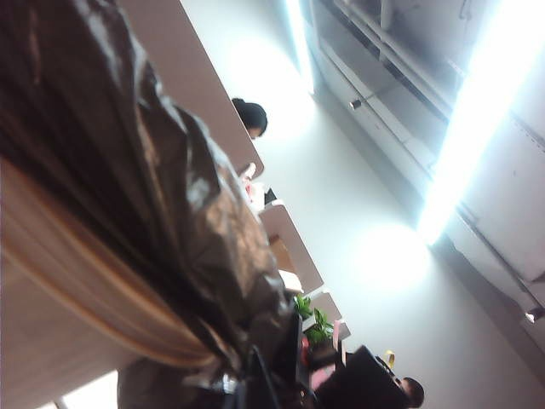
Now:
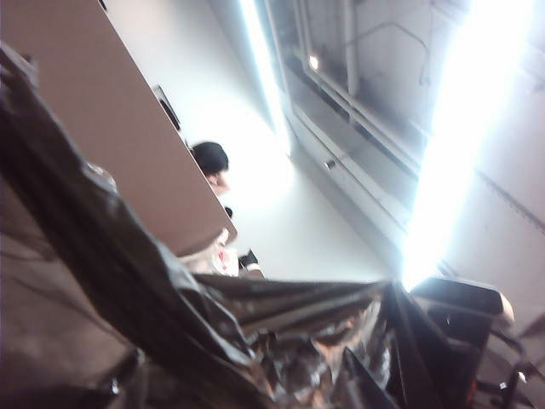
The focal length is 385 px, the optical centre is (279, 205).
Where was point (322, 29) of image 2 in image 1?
out of view
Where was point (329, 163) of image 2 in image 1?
[355, 102]
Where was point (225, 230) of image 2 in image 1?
[252, 164]
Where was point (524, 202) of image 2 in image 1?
out of view
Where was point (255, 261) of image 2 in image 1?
[275, 198]
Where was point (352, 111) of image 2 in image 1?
[383, 46]
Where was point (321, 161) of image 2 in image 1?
[346, 100]
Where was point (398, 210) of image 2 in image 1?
[423, 154]
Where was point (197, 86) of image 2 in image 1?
[219, 16]
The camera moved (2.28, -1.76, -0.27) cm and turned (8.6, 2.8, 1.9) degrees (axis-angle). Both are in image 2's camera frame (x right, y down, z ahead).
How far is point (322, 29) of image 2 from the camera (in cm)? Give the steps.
Same point in image 1: out of view, so can't triangulate
Depth by eye ~ 504.8 cm
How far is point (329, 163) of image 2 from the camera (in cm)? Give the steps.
Same point in image 1: (355, 102)
Lens distortion: small
Without the rotation = (355, 102) rotated by (-8.6, -2.8, -1.9) degrees = (331, 160)
Parallax in y = 160 - 163 = -3 px, too small to triangulate
Depth by eye ~ 527.3 cm
